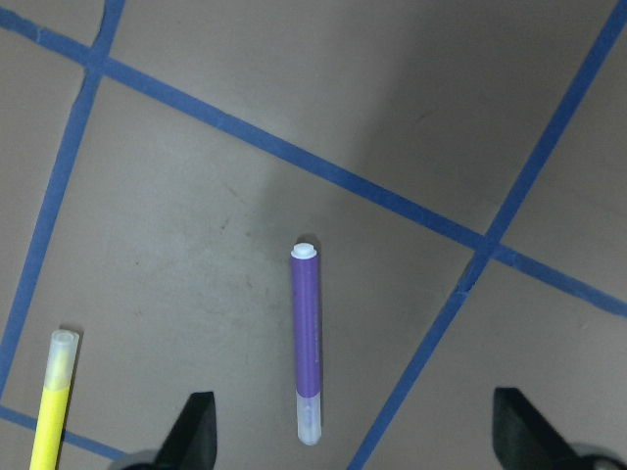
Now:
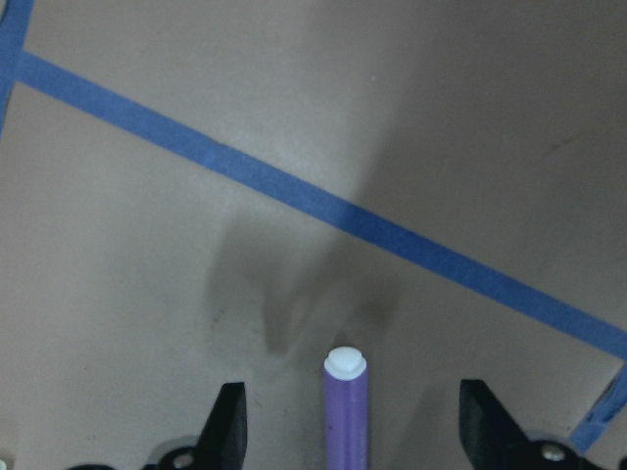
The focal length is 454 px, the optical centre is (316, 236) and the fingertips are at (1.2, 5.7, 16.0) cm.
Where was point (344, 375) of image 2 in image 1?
[302, 257]
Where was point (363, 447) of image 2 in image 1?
[316, 307]
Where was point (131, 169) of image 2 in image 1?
[172, 130]
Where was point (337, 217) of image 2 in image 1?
[297, 159]
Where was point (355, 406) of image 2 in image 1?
[309, 277]
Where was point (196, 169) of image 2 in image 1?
[212, 130]
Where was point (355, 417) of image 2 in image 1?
[310, 284]
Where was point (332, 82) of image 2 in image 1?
[293, 78]
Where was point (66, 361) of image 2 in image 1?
[124, 258]
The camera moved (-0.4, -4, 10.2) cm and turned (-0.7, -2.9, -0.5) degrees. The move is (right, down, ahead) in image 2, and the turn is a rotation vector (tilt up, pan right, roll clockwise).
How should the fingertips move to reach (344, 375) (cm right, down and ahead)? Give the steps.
Same point in image 1: (302, 257)
Lens distortion: small
With the camera's turn undone = (302, 257) rotated by (0.7, 2.9, 0.5) degrees = (325, 251)
Parallax in y = 251 - 375 = -124 px
Pixels from centre = 251 - 236 = 15 px
Depth = (focal length * move down - pixels from centre * move ahead) / parallax = (454 * (-4) - 15 * 10.2) / (-124) = (-1816 - 153) / (-124) = -1969 / (-124) = 15.9 cm
Right of the camera = (x - centre x) * depth / focal length = (344 - 316) * 15.9 / 454 = 1.0 cm
Down from the camera = (y - centre y) * depth / focal length = (375 - 236) * 15.9 / 454 = 4.9 cm
Offset = (right, down, depth) - fingertips = (1.0, 4.9, 15.9) - (1.2, 5.7, 16.0) = (-0.2, -0.8, -0.1) cm
Would the fingertips close on that exact spot? yes
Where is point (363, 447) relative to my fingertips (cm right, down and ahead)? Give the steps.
Same point in image 1: (316, 307)
Lens distortion: small
With the camera's turn undone = (316, 307) rotated by (0.7, 2.9, 0.5) degrees = (338, 302)
Parallax in y = 302 - 447 = -145 px
Pixels from centre = 302 - 236 = 66 px
Depth = (focal length * move down - pixels from centre * move ahead) / parallax = (454 * (-4) - 66 * 10.2) / (-145) = (-1816 - 673.2) / (-145) = -2489.2 / (-145) = 17.2 cm
Right of the camera = (x - centre x) * depth / focal length = (363 - 316) * 17.2 / 454 = 1.8 cm
Down from the camera = (y - centre y) * depth / focal length = (447 - 236) * 17.2 / 454 = 8.0 cm
Offset = (right, down, depth) - fingertips = (1.8, 8.0, 17.2) - (1.2, 5.7, 16.0) = (0.6, 2.3, 1.2) cm
Would the fingertips close on that exact spot? no
